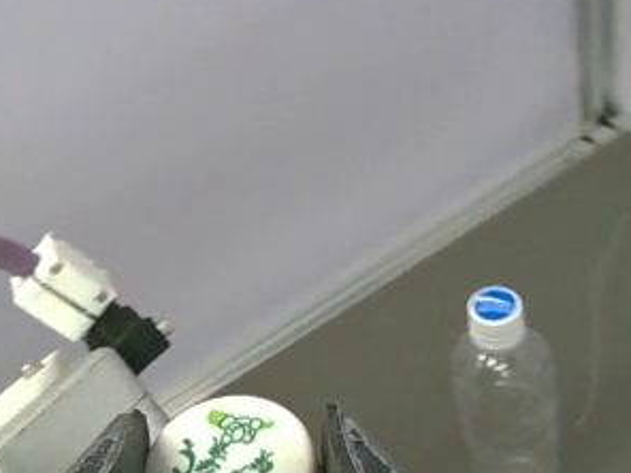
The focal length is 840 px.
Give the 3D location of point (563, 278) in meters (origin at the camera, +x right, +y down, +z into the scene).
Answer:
(0.223, 0.039, 0.770)

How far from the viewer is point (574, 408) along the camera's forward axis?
670mm

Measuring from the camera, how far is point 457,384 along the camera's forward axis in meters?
0.53

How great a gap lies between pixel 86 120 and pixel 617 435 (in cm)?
47.9

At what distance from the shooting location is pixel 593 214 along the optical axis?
0.82 meters

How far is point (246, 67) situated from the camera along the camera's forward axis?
2.325 feet

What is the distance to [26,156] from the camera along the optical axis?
647 mm

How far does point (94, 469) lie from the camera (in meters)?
0.11

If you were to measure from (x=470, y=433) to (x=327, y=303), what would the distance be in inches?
11.84

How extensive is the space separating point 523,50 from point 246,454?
80.1 centimetres

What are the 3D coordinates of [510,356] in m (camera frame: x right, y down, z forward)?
(0.115, 0.072, 0.500)

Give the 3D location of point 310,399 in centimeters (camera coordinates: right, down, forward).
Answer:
(-0.5, 14.6, 74.0)

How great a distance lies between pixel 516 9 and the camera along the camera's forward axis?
82.8 centimetres

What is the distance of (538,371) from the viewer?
1.691 feet

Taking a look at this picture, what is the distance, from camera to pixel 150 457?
12.4 centimetres

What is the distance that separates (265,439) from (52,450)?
5.8 centimetres

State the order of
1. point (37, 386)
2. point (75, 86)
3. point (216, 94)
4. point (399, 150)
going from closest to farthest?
point (37, 386) → point (75, 86) → point (216, 94) → point (399, 150)

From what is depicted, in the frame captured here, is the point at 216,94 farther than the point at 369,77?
No

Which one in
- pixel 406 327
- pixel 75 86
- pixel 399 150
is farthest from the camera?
pixel 399 150

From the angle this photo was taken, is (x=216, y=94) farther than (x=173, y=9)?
Yes

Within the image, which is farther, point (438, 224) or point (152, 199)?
point (438, 224)

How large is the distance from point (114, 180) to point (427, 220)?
1.167 feet

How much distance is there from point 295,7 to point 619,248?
361mm
